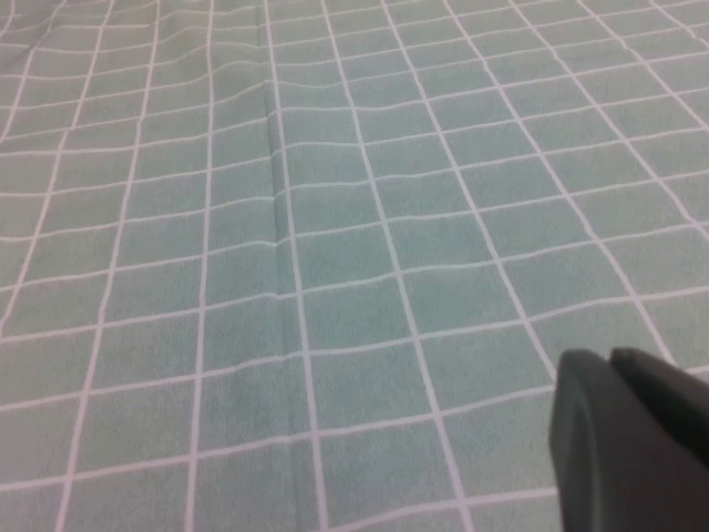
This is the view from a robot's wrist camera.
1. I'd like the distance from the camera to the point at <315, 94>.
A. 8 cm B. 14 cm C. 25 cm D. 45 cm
D
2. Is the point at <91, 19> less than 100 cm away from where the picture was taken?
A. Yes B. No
A
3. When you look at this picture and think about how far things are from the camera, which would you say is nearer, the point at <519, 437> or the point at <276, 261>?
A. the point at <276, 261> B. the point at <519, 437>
B
